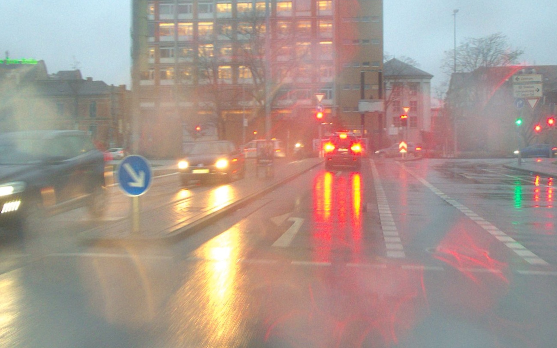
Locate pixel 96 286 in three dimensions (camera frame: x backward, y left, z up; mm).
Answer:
(-10077, 2636, -1546)

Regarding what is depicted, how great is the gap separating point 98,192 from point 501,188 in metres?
35.7

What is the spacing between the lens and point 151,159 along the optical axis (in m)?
10.4

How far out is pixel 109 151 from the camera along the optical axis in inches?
404

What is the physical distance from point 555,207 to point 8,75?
1479 inches

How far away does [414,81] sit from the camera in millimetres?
49779

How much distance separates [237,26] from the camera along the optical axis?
33.7 ft

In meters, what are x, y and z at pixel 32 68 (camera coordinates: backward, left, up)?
(-9.97, 3.57, 1.46)

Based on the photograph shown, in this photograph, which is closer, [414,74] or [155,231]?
[155,231]

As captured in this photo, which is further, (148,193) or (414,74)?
(414,74)

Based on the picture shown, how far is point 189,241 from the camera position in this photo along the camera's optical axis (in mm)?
10345

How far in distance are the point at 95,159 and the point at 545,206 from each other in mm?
36365

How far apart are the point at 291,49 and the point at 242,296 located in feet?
137

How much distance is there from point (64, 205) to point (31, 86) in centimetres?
171

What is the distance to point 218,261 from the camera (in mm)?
10447

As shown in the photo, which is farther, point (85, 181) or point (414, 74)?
point (414, 74)

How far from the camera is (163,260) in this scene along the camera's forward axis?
33.8 feet

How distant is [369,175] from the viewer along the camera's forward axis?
5081 centimetres

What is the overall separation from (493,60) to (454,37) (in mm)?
2699

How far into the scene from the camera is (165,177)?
1038cm

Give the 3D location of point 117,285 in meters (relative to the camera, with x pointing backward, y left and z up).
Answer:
(-10.15, 2.35, -1.54)
